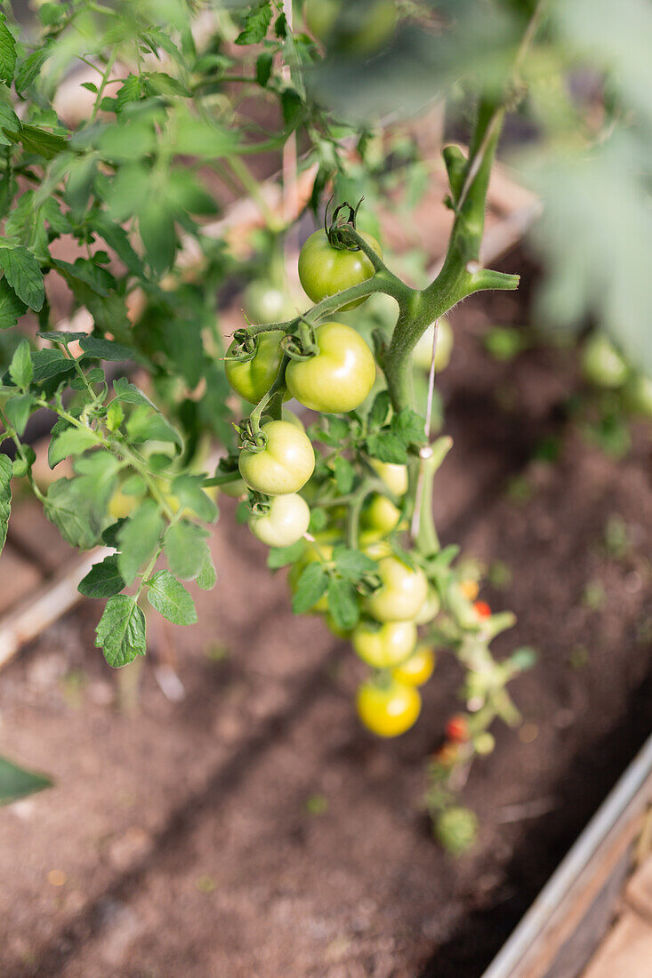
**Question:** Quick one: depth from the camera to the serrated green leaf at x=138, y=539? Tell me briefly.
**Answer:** About 56.4 cm.

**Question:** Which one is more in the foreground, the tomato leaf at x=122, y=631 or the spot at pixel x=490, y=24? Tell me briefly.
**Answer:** Going with the spot at pixel x=490, y=24.

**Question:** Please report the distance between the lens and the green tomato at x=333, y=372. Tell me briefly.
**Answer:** Estimated at 55.5 cm.

